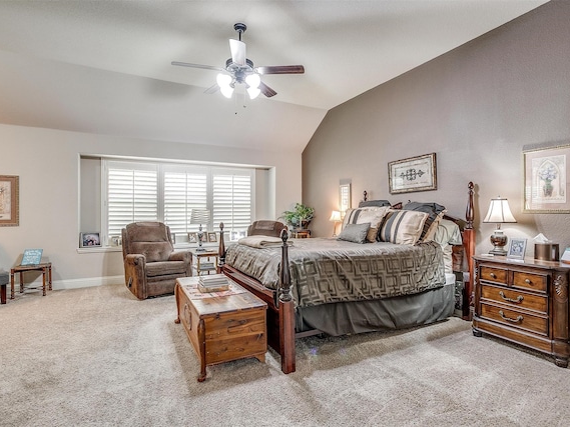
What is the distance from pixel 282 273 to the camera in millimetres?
2477

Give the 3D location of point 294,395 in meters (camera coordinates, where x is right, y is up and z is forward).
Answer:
(0.06, -1.22, 2.12)

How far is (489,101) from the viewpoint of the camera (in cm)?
356

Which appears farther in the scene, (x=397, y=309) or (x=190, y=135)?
(x=190, y=135)

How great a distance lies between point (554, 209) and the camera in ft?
9.90

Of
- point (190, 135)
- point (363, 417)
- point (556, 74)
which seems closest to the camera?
point (363, 417)

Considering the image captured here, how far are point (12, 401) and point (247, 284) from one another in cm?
186

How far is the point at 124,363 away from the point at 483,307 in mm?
3344

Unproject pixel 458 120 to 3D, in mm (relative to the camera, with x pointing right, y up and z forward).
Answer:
(2132, 1148, 3901)

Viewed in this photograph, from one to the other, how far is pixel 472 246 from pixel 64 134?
6.18m

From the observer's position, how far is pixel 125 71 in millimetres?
4367

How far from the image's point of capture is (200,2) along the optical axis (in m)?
2.88

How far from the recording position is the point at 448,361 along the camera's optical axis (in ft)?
8.51

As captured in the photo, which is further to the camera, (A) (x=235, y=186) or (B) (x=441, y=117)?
(A) (x=235, y=186)

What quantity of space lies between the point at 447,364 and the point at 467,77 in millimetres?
3224

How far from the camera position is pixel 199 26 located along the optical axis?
3.26 meters

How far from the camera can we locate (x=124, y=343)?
301cm

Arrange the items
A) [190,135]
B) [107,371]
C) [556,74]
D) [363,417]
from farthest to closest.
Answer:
[190,135]
[556,74]
[107,371]
[363,417]

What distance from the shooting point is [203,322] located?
7.48 feet

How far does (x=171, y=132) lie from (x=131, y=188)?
4.19 ft

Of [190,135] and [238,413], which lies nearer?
[238,413]

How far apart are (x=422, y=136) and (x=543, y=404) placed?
10.8 ft

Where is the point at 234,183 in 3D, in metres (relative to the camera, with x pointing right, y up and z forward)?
(-1.07, 0.64, 6.74)
